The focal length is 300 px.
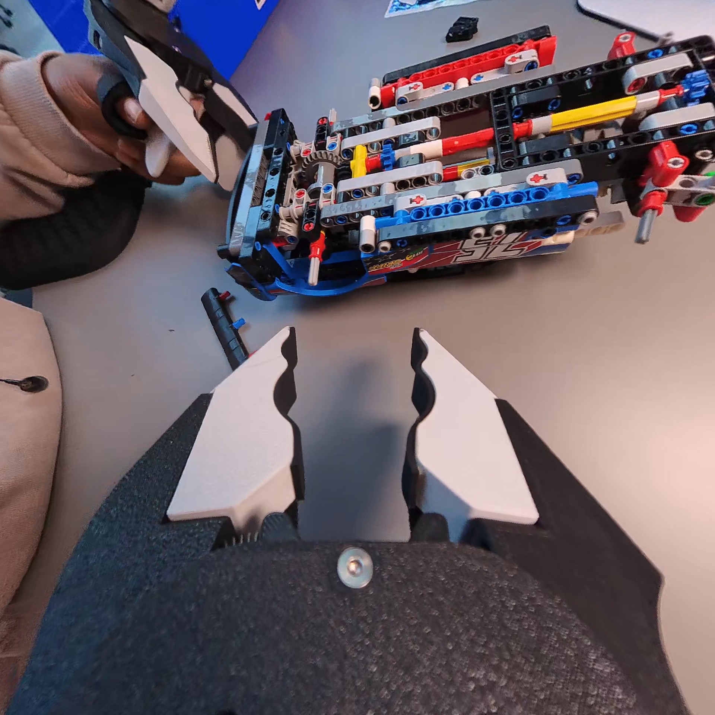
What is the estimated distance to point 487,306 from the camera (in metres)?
0.185

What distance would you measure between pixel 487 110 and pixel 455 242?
77 mm

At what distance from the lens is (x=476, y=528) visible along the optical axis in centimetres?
6.3

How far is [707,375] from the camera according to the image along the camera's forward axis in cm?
14.6

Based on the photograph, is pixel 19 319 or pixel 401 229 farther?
pixel 19 319

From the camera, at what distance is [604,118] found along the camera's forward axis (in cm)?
13.1

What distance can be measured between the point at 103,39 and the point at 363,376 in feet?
0.832

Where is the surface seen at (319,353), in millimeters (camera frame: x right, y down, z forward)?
(-26, -3, 205)

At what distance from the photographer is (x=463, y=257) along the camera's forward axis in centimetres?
15.7

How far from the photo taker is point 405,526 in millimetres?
157

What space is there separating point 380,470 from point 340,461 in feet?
0.079

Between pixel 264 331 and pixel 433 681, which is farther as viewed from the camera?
pixel 264 331

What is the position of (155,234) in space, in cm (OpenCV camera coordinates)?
(-19.8, -12.1, 29.5)

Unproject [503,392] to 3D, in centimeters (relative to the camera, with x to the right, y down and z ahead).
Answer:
(8.1, 2.0, 16.7)

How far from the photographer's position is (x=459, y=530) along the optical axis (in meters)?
0.066

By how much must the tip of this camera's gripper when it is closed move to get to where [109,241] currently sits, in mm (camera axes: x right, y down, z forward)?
(-240, -97, 137)

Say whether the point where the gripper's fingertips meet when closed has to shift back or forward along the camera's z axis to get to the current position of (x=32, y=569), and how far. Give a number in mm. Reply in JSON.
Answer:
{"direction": "forward", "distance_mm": 51}

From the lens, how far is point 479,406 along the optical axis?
88 millimetres

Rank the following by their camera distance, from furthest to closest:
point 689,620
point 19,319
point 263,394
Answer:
point 19,319 > point 689,620 > point 263,394

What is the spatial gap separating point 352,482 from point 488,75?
239 mm

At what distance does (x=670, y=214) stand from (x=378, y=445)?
217mm

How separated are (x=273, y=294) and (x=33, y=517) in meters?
0.225

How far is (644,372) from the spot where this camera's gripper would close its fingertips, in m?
0.148

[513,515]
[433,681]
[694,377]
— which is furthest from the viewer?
[694,377]

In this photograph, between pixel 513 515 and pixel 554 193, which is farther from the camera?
pixel 554 193

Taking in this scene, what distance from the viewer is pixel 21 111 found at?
0.795 feet

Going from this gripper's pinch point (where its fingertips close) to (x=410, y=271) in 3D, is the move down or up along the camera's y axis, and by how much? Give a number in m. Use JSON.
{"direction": "up", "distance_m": 0.040}
